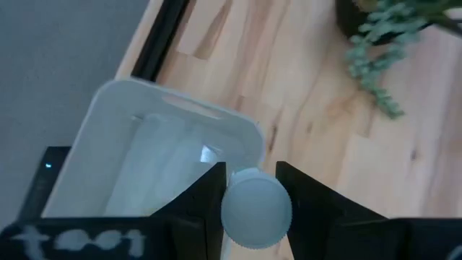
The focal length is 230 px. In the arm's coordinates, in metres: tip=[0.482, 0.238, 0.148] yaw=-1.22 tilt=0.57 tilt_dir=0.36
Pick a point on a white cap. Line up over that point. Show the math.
White cap: at (257, 209)
Spot straight below the gripper: (254, 173)
Error right in the picture ≈ -0.002 m
Error up in the picture ≈ -0.013 m
Picture right, in the arm's axes = (cos(yaw), sin(yaw)) = (cos(-1.22), sin(-1.22)) = (0.344, -0.939)
Picture up, in the arm's axes = (-sin(yaw), cos(yaw)) = (0.939, 0.344)
Move = error right × picture right + error up × picture up = -0.002 × (0.344, -0.939) + (-0.013) × (0.939, 0.344) = (-0.013, -0.003) m
New position = tip + move = (0.482, 0.238) + (-0.013, -0.003) = (0.469, 0.235) m
Distance to move = √((-0.013)² + (-0.003)²) = 0.013 m
Lined up already (within 0.02 m)? 0.013 < 0.02, so yes
